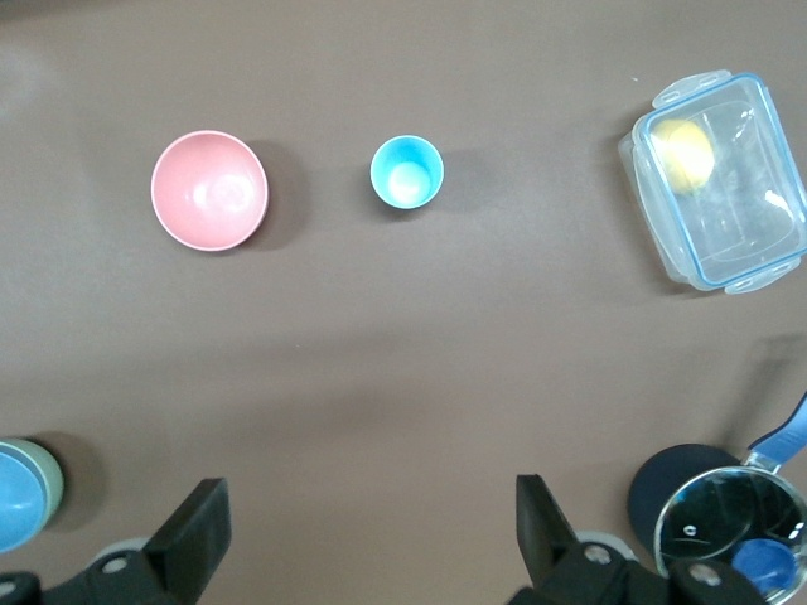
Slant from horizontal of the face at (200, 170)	25°
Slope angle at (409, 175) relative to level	5°
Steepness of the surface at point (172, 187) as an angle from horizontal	35°
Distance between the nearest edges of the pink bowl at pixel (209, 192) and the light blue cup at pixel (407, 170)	13cm
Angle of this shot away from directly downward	6°
